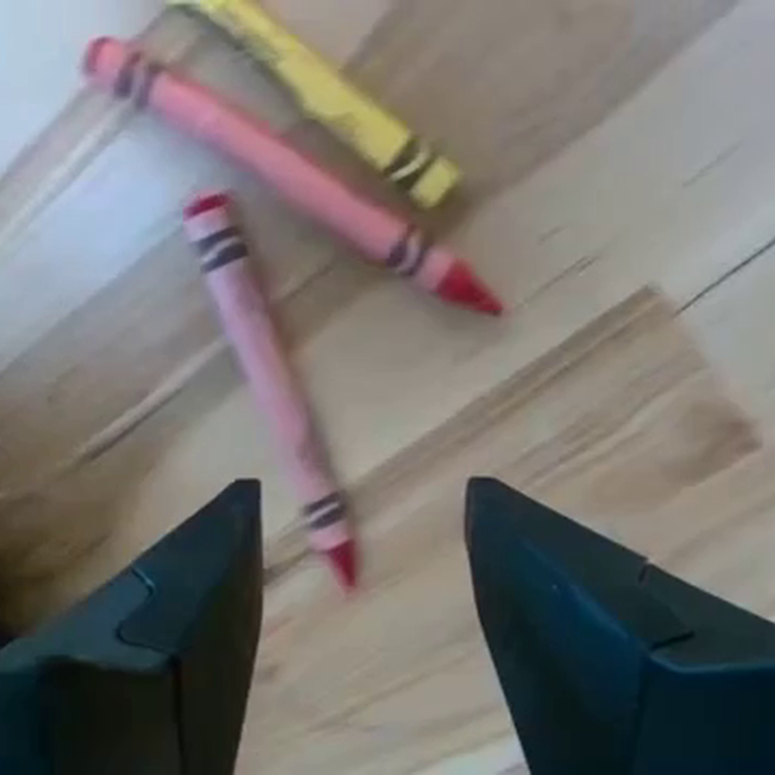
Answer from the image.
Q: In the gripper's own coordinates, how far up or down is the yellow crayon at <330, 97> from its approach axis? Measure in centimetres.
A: 6.3 centimetres up
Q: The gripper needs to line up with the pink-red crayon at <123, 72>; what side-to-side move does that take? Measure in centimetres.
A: 4.7 centimetres to the left
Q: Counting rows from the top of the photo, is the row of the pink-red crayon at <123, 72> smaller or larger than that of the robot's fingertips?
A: smaller
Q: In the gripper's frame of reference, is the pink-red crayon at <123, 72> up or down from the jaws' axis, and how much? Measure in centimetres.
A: 6.8 centimetres up
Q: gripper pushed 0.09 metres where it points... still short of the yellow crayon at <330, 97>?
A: no
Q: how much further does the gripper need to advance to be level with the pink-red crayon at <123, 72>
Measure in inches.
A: 2.1 inches
